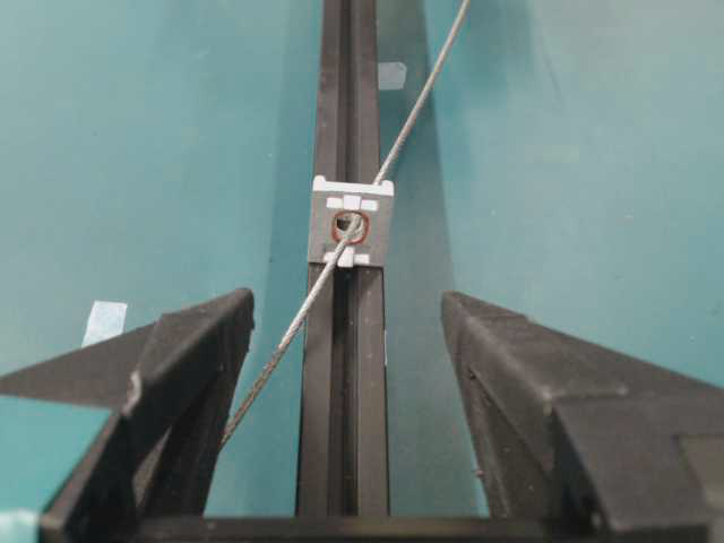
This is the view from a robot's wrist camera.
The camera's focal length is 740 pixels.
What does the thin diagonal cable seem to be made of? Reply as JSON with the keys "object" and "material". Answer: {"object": "thin diagonal cable", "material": "twisted metal wire"}
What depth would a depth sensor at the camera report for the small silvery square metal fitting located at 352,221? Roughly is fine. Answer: Somewhere near 177 millimeters.
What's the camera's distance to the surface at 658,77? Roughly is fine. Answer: 321 millimeters, roughly.
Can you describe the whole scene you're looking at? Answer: A dark grooved rail runs up the middle of a teal surface, with a small silvery fitting on it and a thin grey cable crossing it diagonally. My two dark gripper fingers reach in from the lower left and lower right. A couple of small pale patches that look like tape are stuck to the surface.
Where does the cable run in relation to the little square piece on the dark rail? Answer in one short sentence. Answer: The cable passes across the front of the square piece, over the round opening in it.
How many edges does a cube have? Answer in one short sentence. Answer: A cube has twelve edges.
